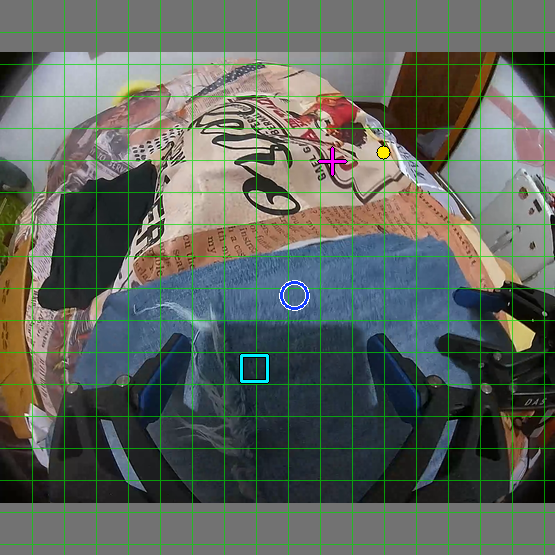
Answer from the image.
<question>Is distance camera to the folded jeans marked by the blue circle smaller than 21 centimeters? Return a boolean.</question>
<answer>True</answer>
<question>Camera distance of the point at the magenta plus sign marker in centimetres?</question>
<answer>Approx. 23.7 centimeters.</answer>
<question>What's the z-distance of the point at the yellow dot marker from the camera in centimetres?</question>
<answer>Approx. 30.3 centimeters.</answer>
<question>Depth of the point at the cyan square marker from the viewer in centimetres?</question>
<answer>Approx. 9.8 centimeters.</answer>
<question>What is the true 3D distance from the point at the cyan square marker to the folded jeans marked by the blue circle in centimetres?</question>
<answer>Approx. 4.6 centimeters.</answer>
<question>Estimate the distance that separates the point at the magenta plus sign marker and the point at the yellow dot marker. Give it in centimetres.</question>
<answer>Approx. 16.0 centimeters.</answer>
